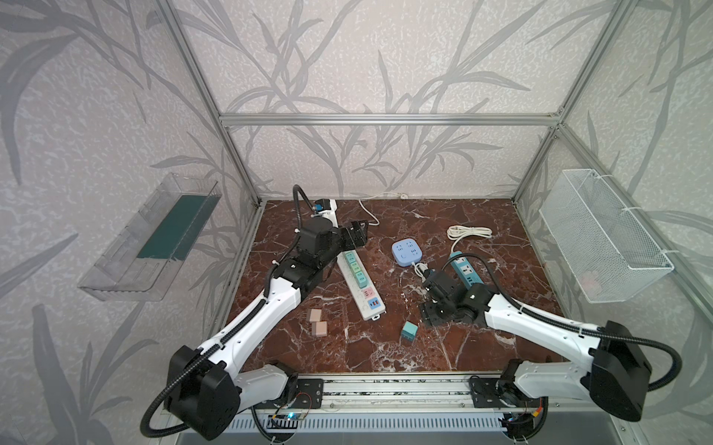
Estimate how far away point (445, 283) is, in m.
0.64
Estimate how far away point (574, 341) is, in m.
0.45
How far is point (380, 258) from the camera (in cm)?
104.8
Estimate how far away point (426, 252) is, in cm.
106.8
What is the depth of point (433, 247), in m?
1.09
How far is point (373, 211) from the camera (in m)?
1.20
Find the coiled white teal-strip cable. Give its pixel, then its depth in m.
(455, 232), 1.099 m
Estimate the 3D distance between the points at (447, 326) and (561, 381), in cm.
37.8
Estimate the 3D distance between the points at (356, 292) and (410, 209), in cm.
46.8
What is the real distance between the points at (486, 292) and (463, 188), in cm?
77.1
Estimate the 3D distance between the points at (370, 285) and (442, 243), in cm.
35.4
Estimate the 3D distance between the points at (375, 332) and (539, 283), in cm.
61.4
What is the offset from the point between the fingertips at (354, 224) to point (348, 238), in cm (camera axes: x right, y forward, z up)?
-0.6, -10.1, -3.4
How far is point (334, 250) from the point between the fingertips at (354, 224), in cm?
15.1
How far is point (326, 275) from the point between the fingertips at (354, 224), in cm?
17.1
